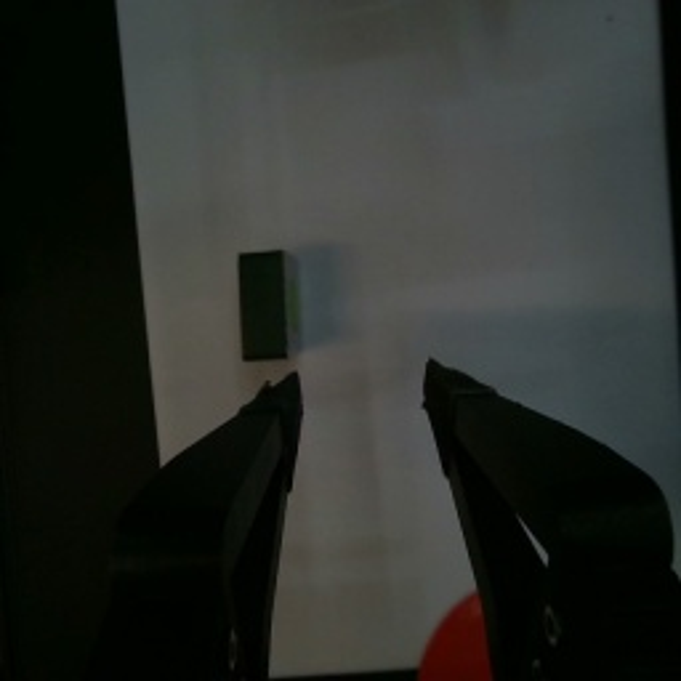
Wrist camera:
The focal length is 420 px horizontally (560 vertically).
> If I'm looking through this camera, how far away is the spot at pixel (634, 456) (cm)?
20.5 centimetres
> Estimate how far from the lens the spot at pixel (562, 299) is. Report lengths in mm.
204 millimetres
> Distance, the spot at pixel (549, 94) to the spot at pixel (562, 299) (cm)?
7.5 centimetres
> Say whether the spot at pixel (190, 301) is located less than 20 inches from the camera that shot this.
yes
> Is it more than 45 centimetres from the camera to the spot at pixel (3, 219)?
no
